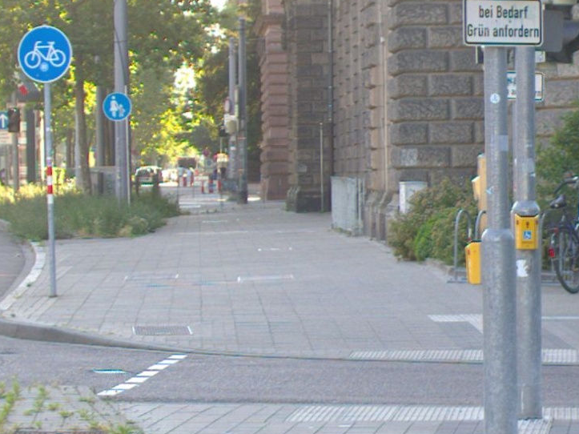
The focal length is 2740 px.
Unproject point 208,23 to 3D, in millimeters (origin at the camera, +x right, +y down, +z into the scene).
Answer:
(-2190, -5186, 74272)

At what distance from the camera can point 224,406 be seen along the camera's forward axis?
56.9 ft

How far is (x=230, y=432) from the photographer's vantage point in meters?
15.3

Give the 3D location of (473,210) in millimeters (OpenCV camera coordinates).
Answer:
(2213, -69, 32923)

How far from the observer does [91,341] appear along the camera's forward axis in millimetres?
23712

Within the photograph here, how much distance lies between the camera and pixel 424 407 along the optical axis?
17150mm

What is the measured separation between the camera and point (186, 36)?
73.1 m

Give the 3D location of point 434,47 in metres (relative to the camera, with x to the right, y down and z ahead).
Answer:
(2.10, -2.44, 39.75)

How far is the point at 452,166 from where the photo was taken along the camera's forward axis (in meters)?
39.8

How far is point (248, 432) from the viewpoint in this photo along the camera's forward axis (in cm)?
1527

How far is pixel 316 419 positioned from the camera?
16053 mm

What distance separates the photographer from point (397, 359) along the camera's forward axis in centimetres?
2200
